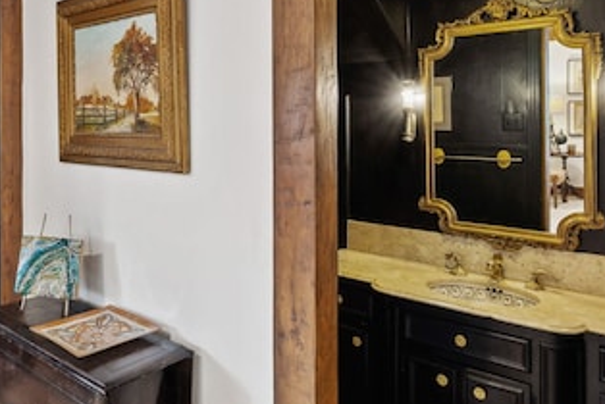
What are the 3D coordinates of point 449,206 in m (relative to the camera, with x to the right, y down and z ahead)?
(0.73, 0.01, 3.02)

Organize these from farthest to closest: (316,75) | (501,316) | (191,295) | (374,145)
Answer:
(374,145) > (501,316) > (191,295) > (316,75)

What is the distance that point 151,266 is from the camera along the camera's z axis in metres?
2.10

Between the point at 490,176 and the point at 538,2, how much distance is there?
2.74 ft

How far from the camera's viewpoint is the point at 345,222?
3394 millimetres

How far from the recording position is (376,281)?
2793mm

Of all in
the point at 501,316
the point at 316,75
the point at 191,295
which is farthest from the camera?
the point at 501,316

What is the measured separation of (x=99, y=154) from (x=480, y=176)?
184 centimetres

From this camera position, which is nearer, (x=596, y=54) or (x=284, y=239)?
(x=284, y=239)

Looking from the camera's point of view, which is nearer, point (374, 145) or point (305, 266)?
point (305, 266)

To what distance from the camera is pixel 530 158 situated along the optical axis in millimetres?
2759

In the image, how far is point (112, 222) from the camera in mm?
2221

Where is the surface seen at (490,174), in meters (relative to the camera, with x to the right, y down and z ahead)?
(0.89, -0.15, 2.88)

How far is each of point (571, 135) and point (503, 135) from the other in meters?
0.28

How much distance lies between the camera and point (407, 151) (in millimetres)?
3120

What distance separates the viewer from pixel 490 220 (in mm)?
2913

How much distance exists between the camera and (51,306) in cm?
222

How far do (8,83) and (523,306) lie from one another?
250 centimetres

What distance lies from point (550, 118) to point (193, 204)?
1720 mm

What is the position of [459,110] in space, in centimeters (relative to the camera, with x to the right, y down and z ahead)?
(77, -47, 292)

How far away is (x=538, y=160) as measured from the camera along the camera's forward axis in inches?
108

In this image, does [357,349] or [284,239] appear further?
[357,349]

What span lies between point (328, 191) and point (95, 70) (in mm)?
1170
